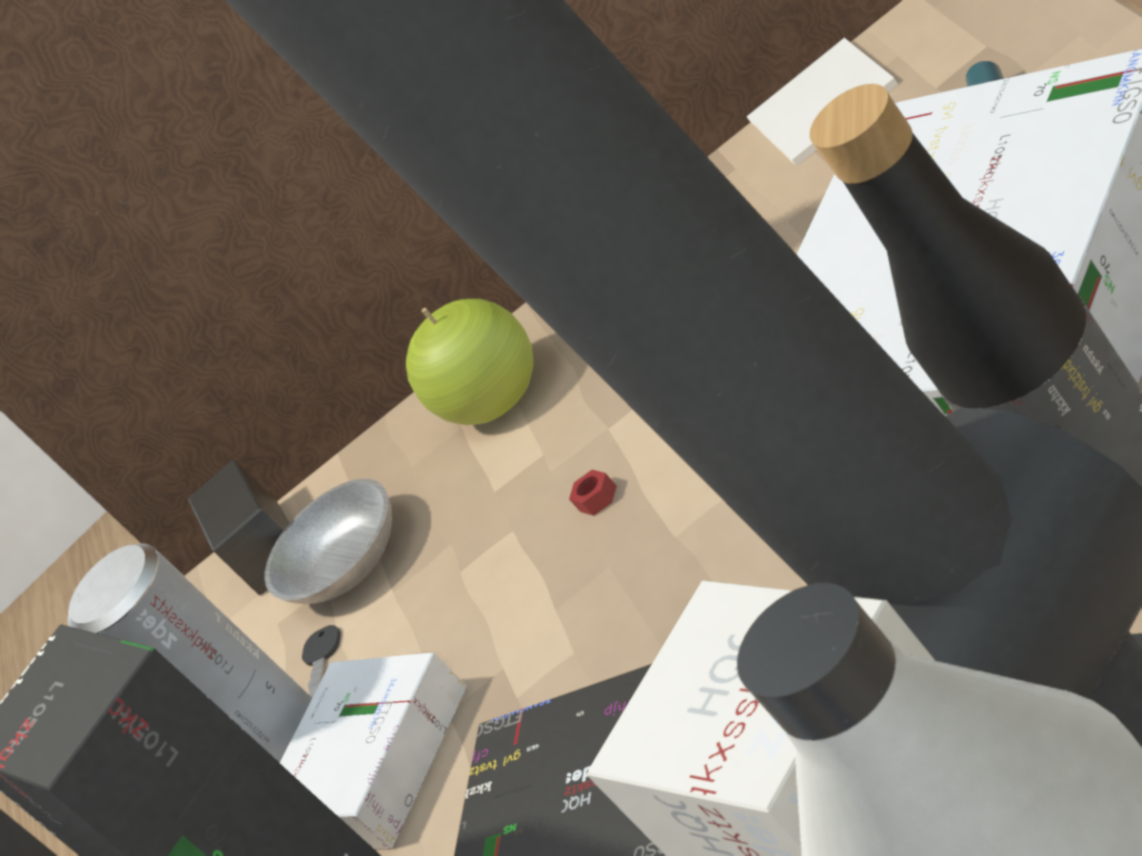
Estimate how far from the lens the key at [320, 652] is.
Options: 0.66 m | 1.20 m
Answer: 1.20 m
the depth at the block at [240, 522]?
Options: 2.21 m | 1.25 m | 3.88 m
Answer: 1.25 m
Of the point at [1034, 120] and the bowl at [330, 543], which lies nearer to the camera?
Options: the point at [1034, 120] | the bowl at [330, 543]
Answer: the point at [1034, 120]
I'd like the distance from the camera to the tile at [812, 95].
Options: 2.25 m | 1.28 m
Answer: 1.28 m
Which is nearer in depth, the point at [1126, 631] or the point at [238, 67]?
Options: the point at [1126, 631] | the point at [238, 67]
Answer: the point at [1126, 631]
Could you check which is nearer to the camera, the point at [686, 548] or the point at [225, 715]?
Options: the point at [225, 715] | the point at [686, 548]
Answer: the point at [225, 715]
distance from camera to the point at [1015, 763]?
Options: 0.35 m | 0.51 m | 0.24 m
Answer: 0.51 m
